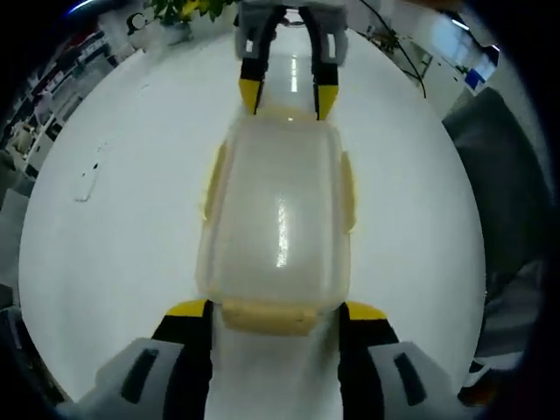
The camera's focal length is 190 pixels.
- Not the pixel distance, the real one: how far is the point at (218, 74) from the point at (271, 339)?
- 14.0 in
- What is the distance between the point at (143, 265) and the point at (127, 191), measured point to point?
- 3.5 in
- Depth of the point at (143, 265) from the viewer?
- 5.0 in
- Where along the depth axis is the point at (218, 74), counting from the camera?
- 8.9 in
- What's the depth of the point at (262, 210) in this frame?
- 5.4 in
